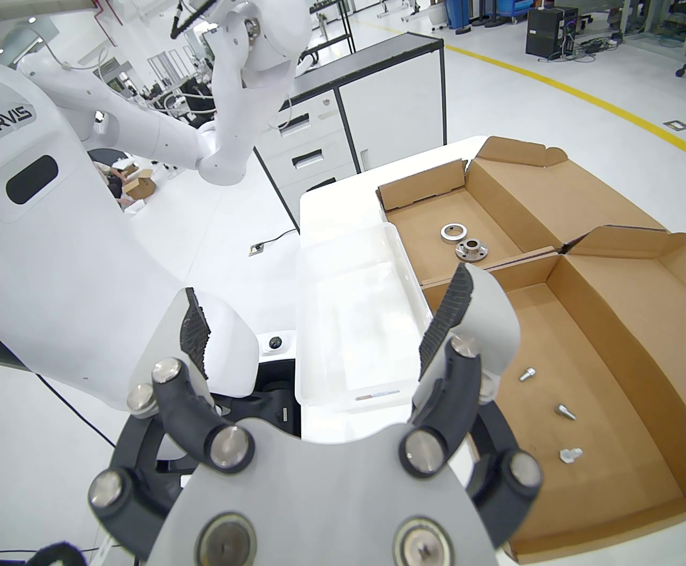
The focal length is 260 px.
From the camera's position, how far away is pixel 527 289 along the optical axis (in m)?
0.411

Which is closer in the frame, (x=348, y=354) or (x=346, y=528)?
(x=346, y=528)

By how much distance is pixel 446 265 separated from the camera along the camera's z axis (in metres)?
0.492

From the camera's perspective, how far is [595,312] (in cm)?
31.5

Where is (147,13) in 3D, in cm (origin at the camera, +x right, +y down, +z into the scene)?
(-313.0, -444.8, 395.9)

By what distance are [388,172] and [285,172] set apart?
0.473 m

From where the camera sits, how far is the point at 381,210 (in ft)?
2.096

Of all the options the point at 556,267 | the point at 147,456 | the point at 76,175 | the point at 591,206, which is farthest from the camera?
the point at 591,206

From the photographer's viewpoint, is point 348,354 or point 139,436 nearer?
point 139,436

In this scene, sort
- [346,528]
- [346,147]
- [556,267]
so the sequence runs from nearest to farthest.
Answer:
[346,528] → [556,267] → [346,147]

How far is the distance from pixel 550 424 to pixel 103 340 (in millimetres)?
569

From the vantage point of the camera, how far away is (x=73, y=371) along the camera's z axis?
30.2 cm

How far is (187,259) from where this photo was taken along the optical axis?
238.1 cm

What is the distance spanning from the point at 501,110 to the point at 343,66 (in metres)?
2.086

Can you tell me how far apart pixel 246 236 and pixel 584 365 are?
2.268 metres

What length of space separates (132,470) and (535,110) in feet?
9.893

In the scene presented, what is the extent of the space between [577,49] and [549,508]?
4398mm

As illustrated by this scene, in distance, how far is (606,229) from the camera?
1.109 ft

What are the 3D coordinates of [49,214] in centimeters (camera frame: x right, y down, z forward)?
(-30.3, -6.3, 25.9)

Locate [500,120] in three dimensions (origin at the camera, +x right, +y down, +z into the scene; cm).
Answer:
(145.5, -130.7, 209.2)

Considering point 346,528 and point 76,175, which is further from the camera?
point 76,175

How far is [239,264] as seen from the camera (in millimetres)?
2022

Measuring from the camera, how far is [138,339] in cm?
35.6
